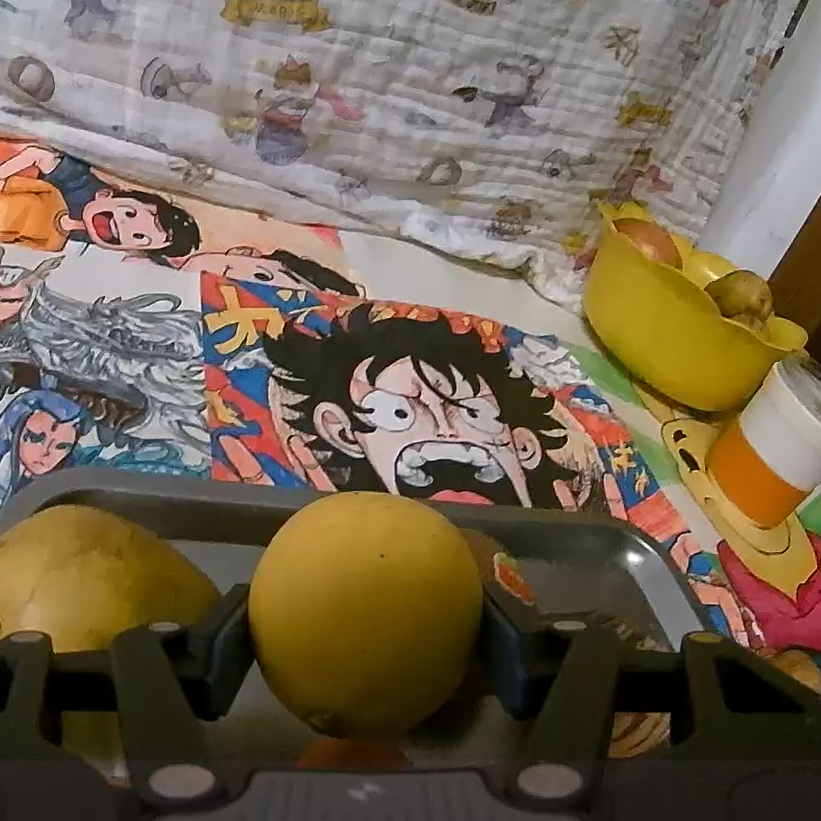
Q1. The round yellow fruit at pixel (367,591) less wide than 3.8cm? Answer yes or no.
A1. no

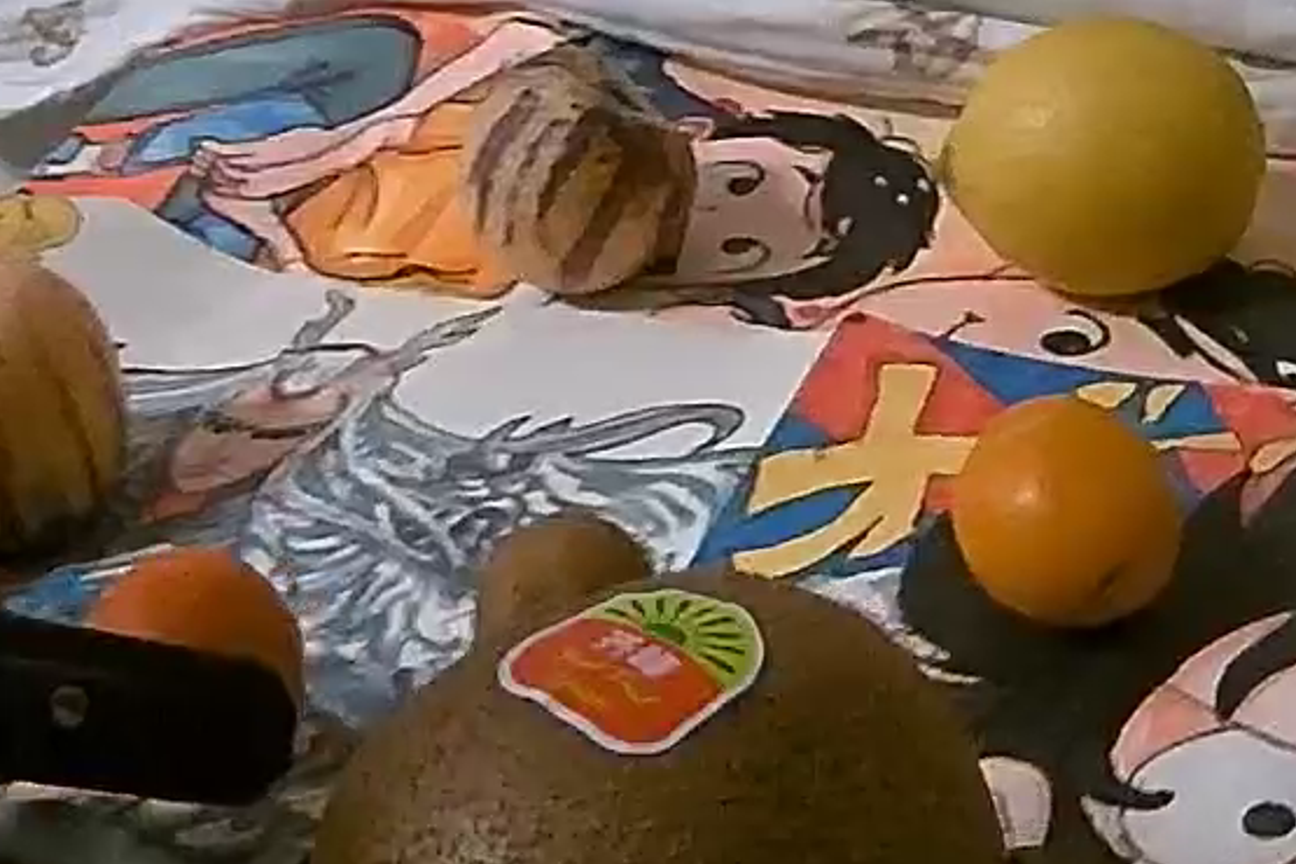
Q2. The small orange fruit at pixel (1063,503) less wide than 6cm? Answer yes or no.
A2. yes

